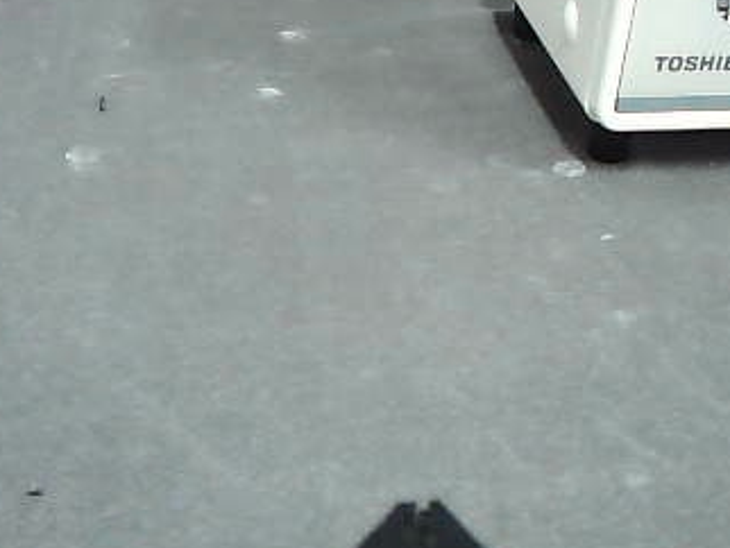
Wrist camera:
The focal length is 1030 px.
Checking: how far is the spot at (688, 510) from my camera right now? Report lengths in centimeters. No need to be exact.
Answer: 28
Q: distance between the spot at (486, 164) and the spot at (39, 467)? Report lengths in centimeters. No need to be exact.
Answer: 24
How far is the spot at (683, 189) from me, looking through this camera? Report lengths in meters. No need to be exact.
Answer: 0.44
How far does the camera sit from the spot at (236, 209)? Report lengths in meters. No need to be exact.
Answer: 0.41
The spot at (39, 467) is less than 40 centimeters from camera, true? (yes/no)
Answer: Yes.
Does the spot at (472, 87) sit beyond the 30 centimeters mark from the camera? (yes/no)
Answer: Yes.
